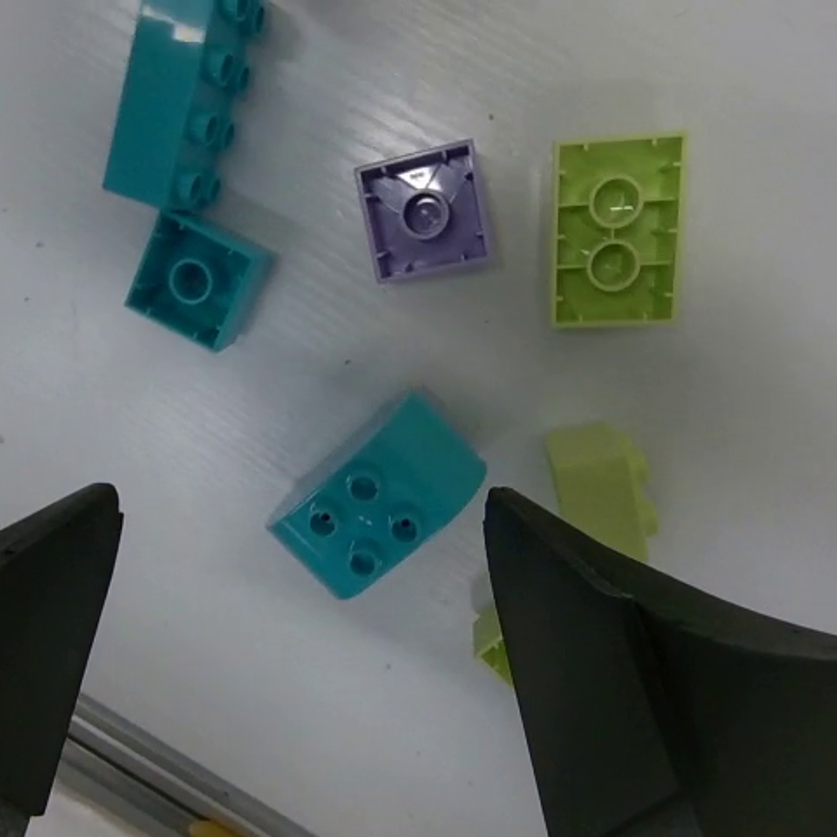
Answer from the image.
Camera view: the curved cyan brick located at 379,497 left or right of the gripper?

It's right for the curved cyan brick located at 379,497.

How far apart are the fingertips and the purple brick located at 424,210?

Around 8.7 centimetres to the purple brick located at 424,210.

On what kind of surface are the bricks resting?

The bricks are resting on a flat, pale, slightly glossy surface with a few small dark specks.

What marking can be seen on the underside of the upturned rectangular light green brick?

It has two raised circular rings, one above the other, with thin ribs extending to the sides.

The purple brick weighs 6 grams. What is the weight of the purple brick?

The purple brick weighs 6 grams.

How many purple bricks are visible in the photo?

One purple brick

